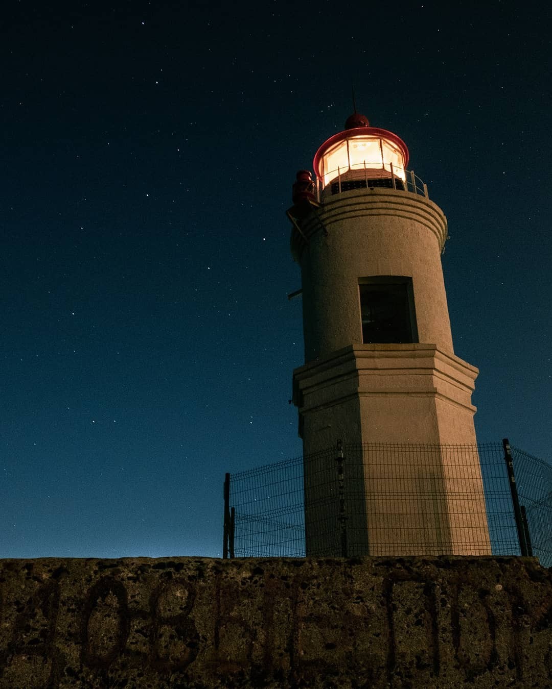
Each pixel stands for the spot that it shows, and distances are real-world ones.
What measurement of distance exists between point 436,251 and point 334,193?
299 cm

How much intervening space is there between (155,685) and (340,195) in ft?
39.5

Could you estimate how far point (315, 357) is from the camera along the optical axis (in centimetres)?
1314

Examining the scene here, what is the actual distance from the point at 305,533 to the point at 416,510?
1.97 meters

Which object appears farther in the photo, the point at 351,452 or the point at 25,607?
the point at 351,452

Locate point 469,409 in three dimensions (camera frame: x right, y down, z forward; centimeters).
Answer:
(386, 129, 1286)

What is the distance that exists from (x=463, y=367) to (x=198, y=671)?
34.7 feet

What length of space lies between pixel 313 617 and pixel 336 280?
10.3 metres

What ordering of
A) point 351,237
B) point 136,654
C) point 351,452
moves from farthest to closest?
1. point 351,237
2. point 351,452
3. point 136,654

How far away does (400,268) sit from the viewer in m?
13.3

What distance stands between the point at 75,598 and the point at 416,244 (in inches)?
457

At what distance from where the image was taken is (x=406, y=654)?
3412 millimetres

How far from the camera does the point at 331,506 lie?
11359 millimetres

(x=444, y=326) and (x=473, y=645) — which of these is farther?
(x=444, y=326)

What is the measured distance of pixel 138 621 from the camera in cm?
341

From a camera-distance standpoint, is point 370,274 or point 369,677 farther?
point 370,274

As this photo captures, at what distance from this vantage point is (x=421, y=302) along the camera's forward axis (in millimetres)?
13141

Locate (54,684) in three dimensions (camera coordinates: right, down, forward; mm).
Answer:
(-1130, 1738, 3291)

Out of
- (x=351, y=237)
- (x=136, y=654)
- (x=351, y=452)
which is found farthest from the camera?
(x=351, y=237)

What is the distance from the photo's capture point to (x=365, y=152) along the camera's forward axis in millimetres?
17312

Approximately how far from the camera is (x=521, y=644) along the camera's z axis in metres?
3.41

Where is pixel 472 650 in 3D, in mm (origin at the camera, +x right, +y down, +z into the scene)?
(1039, 1624, 3418)

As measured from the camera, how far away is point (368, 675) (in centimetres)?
336
